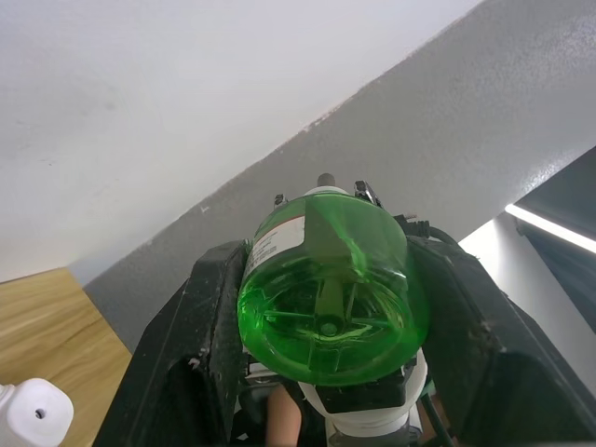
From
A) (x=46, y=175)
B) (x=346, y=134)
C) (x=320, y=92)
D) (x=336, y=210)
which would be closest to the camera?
(x=336, y=210)

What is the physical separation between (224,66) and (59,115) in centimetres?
13.3

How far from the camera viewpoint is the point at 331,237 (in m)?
0.078

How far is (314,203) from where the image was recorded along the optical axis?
0.090 metres

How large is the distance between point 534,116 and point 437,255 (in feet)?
2.652

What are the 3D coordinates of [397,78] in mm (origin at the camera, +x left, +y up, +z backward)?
(-183, 261, -681)

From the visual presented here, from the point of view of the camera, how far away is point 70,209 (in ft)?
1.105

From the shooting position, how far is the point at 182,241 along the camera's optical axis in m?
0.716

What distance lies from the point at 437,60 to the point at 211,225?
0.522 metres

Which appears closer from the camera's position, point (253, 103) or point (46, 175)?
point (46, 175)

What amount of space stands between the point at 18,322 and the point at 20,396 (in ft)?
0.376

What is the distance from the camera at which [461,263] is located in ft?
0.238

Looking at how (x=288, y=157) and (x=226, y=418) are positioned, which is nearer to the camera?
(x=226, y=418)

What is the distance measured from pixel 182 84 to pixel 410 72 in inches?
20.69

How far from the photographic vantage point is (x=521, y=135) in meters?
0.733

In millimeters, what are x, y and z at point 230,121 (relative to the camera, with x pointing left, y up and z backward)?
(78, 113, -426)

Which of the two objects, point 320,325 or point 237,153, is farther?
point 237,153

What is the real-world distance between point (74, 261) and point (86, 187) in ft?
0.808

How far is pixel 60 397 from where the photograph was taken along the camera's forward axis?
0.324 m

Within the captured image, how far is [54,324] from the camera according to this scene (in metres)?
0.425

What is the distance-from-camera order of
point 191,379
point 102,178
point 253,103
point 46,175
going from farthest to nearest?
1. point 253,103
2. point 102,178
3. point 46,175
4. point 191,379

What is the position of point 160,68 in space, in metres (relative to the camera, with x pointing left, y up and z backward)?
(0.091, 0.100, -0.243)

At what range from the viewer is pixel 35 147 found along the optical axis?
0.227 metres
